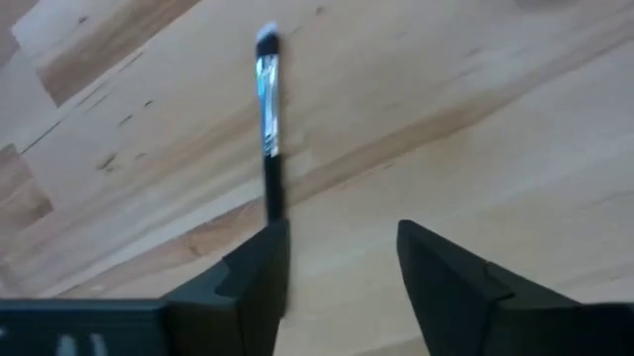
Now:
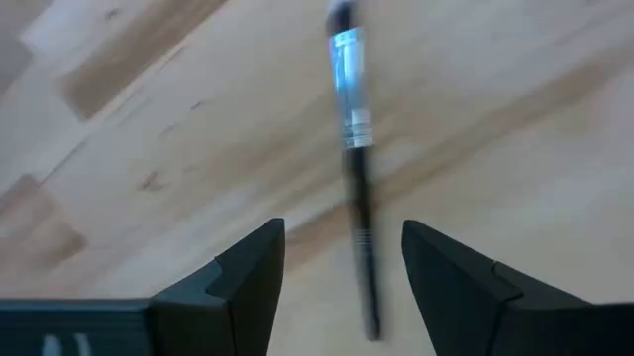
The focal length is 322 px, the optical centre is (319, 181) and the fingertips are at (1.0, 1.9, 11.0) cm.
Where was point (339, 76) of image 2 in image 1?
[261, 93]
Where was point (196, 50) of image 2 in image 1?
[151, 57]
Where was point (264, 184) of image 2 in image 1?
[195, 175]
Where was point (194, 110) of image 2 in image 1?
[146, 107]
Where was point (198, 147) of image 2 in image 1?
[146, 139]
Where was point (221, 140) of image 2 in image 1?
[165, 135]
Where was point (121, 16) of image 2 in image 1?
[90, 22]
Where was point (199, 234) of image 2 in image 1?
[142, 211]
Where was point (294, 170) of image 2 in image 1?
[221, 167]
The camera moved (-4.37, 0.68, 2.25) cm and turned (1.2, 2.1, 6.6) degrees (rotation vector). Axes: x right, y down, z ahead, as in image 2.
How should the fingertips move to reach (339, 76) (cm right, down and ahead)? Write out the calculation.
Same point in image 1: (261, 93)
Lens distortion: small
With the camera's turn undone = (261, 93) rotated by (-1.2, -2.1, -6.6) degrees = (240, 107)
Disparity in x = 240 - 339 = -99 px
Pixels from centre = 240 - 319 = -79 px
Depth = (focal length · move right - pixels from centre · move ahead) / disparity = (322 · (-4.37) - (-79) · 2.25) / (-99) = (-1407.14 - (-177.75)) / (-99) = -1229.39 / (-99) = 12.4 cm
Right of the camera = (x - centre x) · depth / focal length = (339 - 319) · 12.4 / 322 = 0.8 cm
Down from the camera = (y - centre y) · depth / focal length = (76 - 181) · 12.4 / 322 = -4.0 cm
Offset = (right, down, depth) - fingertips = (0.8, -4.0, 12.4) - (1.0, 1.9, 11.0) = (-0.2, -5.9, 1.4) cm
Between the fingers? no
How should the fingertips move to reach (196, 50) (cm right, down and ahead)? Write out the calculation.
Same point in image 1: (151, 57)
Lens distortion: small
With the camera's turn undone = (151, 57) rotated by (-1.2, -2.1, -6.6) degrees = (124, 83)
Disparity in x = 124 - 196 = -72 px
Pixels from centre = 124 - 319 = -195 px
Depth = (focal length · move right - pixels from centre · move ahead) / disparity = (322 · (-4.37) - (-195) · 2.25) / (-72) = (-1407.14 - (-438.75)) / (-72) = -968.39 / (-72) = 13.4 cm
Right of the camera = (x - centre x) · depth / focal length = (196 - 319) · 13.4 / 322 = -5.1 cm
Down from the camera = (y - centre y) · depth / focal length = (50 - 181) · 13.4 / 322 = -5.5 cm
Offset = (right, down, depth) - fingertips = (-5.1, -5.5, 13.4) - (1.0, 1.9, 11.0) = (-6.1, -7.4, 2.4) cm
Between the fingers? no
